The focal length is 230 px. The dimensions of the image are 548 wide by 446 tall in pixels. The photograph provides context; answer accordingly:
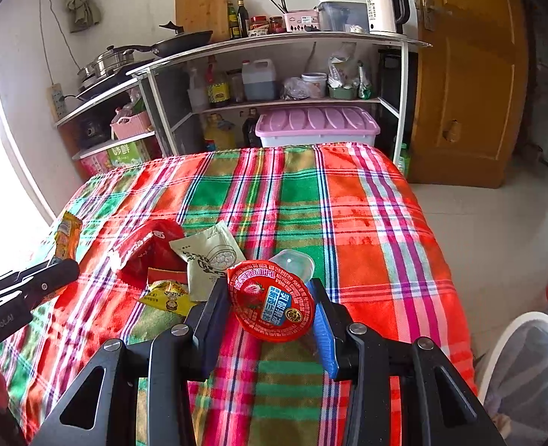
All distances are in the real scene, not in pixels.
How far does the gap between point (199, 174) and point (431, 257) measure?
0.290 m

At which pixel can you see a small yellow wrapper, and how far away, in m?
(166,297), 0.146 m

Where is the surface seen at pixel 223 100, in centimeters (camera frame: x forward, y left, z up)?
(104.5, 25.1, 62.4)

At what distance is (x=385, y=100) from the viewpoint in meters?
0.932

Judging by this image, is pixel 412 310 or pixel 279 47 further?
pixel 279 47

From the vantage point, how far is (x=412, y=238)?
188mm

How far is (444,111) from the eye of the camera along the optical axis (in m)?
0.774

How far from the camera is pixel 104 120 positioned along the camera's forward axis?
92.0cm

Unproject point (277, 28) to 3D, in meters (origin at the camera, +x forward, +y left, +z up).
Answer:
(0.812, -0.024, 0.915)

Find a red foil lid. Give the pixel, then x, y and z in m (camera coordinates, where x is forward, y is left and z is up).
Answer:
(274, 300), at (0.102, 0.000, -0.035)

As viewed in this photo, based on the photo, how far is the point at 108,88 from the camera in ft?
2.388

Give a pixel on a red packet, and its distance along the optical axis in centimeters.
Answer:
[143,253], 18.3 centimeters

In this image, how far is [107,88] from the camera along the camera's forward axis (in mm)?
723

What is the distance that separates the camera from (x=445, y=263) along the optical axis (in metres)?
0.170

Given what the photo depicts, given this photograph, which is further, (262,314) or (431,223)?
(431,223)

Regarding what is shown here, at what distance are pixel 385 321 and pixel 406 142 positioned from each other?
1.099 metres

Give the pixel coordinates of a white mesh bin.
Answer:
[528,363]

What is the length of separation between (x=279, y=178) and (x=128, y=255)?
19.3 cm

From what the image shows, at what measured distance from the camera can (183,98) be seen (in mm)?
1010

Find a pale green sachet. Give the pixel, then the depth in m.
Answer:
(209, 257), 0.200 m

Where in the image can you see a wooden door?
(468,79)

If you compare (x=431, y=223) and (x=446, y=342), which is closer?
(x=446, y=342)

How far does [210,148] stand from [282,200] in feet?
3.695
